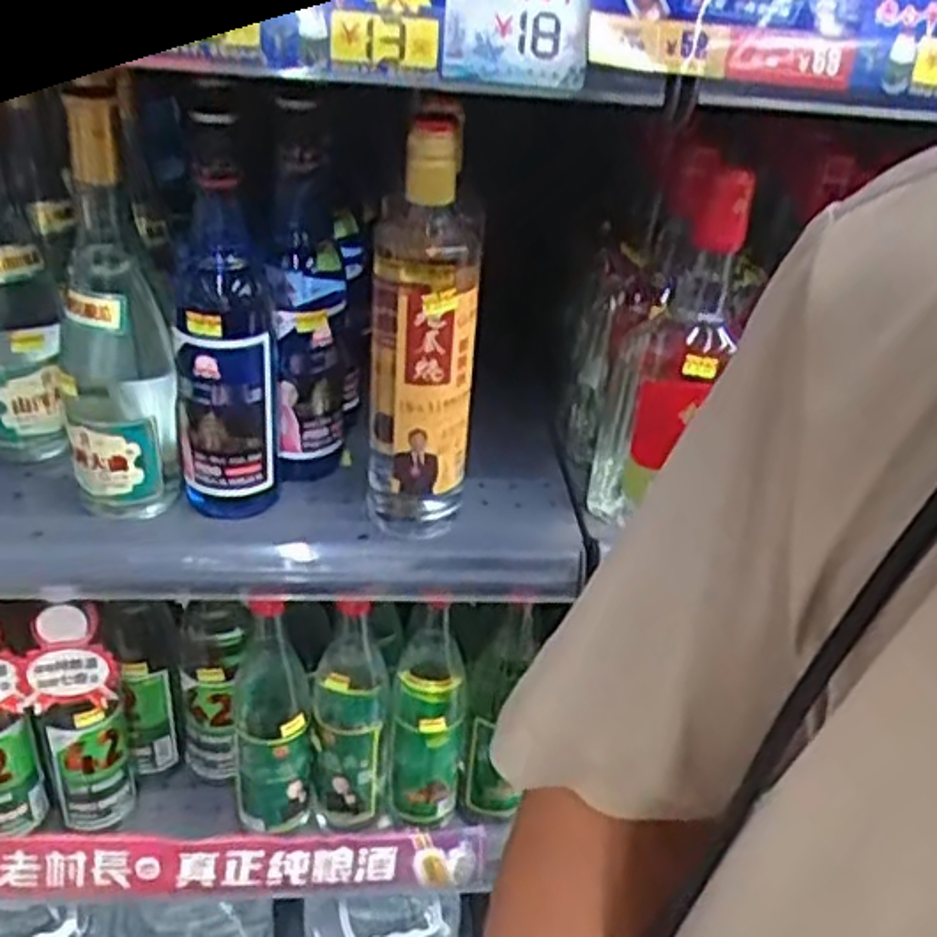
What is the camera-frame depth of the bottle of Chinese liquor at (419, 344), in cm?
63.8
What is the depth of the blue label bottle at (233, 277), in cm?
64.4
